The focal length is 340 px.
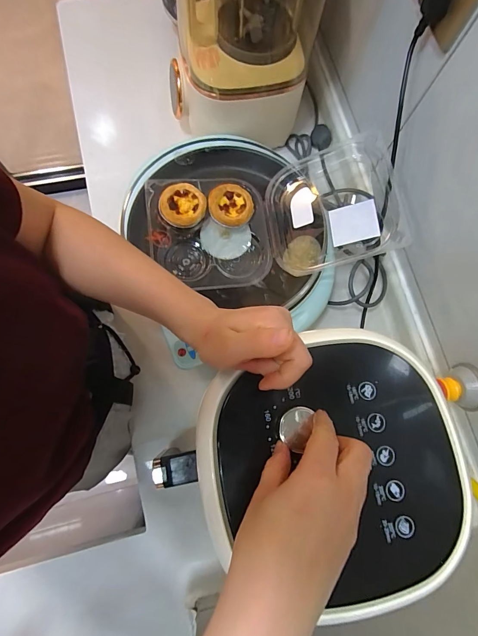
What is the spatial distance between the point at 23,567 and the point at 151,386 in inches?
12.58

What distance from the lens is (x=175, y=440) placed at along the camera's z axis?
0.561 metres

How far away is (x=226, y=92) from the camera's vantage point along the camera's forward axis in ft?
1.840

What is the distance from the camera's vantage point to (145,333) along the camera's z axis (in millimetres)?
601

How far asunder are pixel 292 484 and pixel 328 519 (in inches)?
1.05

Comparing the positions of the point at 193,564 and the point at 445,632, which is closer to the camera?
the point at 445,632

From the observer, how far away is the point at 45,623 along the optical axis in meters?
0.484

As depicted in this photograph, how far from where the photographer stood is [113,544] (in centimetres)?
53.1

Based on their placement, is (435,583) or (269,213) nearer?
(435,583)

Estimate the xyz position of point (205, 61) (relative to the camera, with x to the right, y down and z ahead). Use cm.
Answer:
(-5.4, -41.0, 55.0)

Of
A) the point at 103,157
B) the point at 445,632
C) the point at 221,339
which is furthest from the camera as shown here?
the point at 103,157

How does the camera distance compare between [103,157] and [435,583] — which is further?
[103,157]

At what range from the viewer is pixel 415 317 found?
0.603 metres

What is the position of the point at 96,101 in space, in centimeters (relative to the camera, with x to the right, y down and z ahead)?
(-45.9, -69.9, 111.0)

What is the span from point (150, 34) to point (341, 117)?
562mm

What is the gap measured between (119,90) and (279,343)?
116.6 cm

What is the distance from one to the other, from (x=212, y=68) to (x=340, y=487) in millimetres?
619

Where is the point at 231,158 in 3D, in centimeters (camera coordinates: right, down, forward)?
(-1.4, -28.2, 60.7)

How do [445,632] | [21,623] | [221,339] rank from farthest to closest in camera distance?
[21,623], [445,632], [221,339]

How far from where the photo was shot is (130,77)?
1006mm

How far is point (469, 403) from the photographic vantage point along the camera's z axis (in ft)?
1.370

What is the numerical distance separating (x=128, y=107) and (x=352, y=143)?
2.873 ft

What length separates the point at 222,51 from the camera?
549 millimetres
